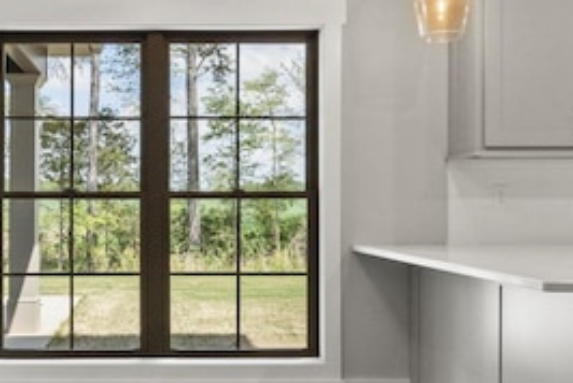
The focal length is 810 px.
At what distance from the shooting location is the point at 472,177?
14.4 feet

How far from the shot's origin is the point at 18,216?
4.32 metres

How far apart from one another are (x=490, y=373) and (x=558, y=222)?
1.35 metres

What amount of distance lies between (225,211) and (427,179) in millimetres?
1093

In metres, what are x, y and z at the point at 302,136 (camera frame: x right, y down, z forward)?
(0.08, -0.30, 4.47)

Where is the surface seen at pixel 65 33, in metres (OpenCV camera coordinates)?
(-1.19, -0.85, 4.31)

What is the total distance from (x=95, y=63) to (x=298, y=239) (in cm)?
145

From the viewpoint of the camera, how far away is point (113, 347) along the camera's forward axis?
4.31 meters

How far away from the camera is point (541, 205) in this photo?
4.40m

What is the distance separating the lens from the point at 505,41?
4.04m

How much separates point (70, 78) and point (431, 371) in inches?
95.3

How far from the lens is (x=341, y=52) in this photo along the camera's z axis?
14.3 ft

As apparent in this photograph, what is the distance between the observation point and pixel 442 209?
4397mm

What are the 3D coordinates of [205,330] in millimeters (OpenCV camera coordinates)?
(-441, 753, 4359)

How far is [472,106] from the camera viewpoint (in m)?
4.08

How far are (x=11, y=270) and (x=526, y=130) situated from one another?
2.75 m

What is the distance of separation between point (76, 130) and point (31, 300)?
0.95 meters

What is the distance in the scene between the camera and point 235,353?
14.3 feet
